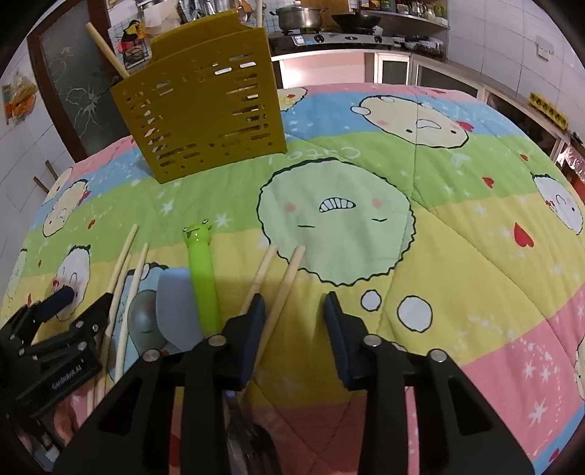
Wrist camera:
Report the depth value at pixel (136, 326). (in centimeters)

11.8

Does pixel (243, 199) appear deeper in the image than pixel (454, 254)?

yes

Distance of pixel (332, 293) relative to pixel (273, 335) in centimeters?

3.9

